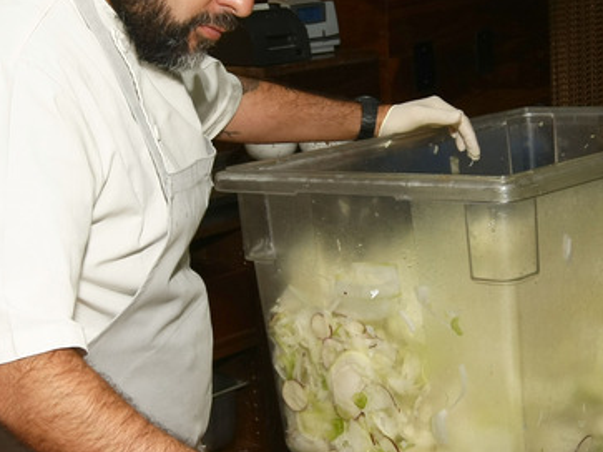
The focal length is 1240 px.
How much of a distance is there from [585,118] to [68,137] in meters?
0.67

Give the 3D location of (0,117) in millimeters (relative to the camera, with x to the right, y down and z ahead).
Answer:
(-260, -94, 1091)

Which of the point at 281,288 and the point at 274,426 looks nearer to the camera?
the point at 281,288

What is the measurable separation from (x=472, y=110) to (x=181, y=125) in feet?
6.61

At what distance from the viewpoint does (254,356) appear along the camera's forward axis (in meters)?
2.59

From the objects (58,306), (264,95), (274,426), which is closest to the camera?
(58,306)

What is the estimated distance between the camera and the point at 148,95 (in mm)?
1395

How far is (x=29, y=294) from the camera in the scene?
104 cm

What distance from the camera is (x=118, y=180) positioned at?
4.06ft

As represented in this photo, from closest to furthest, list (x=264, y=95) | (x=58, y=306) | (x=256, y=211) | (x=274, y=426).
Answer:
(x=58, y=306), (x=256, y=211), (x=264, y=95), (x=274, y=426)

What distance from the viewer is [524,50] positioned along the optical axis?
3496mm

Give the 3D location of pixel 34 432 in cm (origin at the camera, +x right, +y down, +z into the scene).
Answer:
(-22, 17, 104)

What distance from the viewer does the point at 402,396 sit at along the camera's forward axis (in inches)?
46.0

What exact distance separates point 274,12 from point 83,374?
180 cm

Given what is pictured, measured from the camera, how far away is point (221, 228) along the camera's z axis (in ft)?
7.70

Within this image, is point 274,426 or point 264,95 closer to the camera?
point 264,95

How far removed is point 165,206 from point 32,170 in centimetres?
26

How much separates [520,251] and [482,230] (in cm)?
4

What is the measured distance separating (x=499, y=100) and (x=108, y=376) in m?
2.29

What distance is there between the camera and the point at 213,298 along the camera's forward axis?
251cm

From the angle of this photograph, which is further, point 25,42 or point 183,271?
point 183,271

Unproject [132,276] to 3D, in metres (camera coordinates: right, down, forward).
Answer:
(-0.17, 0.05, 1.29)

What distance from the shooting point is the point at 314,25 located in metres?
2.91
